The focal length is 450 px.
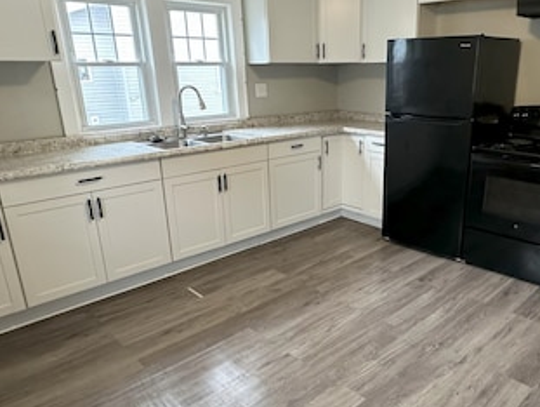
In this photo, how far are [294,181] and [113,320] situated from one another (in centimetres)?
178

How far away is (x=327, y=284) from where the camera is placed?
122 inches

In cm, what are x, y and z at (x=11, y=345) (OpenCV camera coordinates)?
(-139, 79, 269)

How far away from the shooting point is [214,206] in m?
3.47

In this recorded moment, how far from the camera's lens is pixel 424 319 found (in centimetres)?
258

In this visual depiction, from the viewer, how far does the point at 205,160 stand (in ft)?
11.0

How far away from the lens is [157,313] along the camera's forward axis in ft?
9.54

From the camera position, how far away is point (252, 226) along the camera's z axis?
3703mm

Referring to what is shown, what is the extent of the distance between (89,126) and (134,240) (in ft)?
3.08

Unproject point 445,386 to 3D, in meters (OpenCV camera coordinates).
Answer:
(0.84, 0.87, 2.01)

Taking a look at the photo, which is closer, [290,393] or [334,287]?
[290,393]

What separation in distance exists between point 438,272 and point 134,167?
7.23ft

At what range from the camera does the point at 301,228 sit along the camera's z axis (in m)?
4.16

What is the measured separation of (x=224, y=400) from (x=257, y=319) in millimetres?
703

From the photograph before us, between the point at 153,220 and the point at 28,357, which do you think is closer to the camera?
the point at 28,357

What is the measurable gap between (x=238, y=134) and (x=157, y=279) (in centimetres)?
134

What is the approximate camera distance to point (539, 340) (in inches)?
89.5

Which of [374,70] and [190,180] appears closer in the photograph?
[190,180]

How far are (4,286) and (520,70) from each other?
3.76 m

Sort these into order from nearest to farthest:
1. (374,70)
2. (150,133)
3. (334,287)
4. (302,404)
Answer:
(302,404) < (334,287) < (150,133) < (374,70)

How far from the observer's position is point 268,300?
2.96 m

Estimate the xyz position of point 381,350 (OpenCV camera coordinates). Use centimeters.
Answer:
(60, 79, 233)

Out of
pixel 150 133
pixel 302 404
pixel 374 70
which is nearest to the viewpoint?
pixel 302 404
